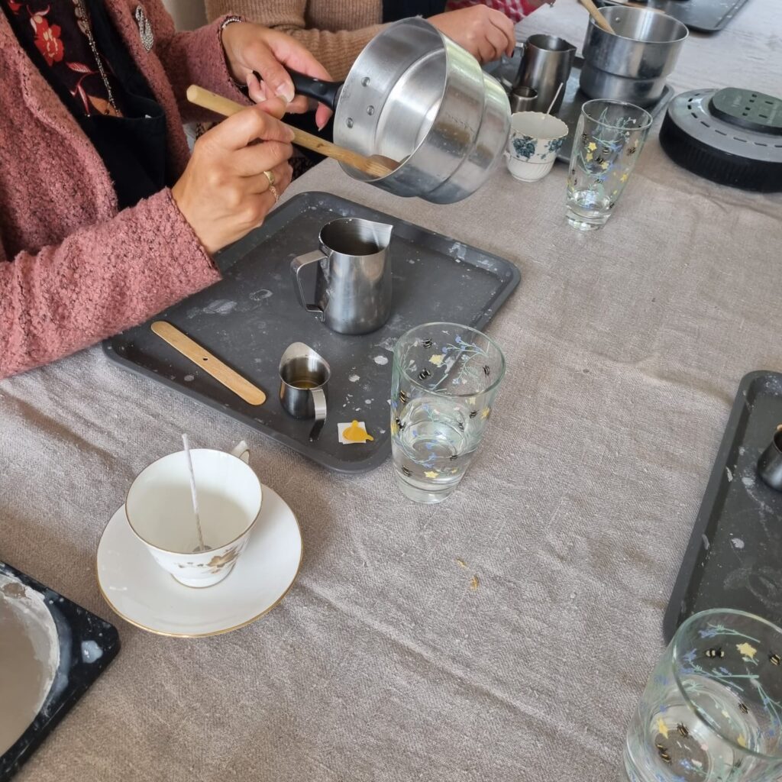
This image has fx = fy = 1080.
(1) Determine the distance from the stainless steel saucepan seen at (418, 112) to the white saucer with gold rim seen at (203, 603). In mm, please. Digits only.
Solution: 507
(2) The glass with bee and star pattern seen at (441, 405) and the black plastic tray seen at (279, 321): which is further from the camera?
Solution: black plastic tray
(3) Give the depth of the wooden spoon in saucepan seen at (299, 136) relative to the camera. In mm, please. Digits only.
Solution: 876
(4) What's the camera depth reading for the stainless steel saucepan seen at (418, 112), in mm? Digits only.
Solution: 994
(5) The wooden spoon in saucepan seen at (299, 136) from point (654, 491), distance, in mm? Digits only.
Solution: 399
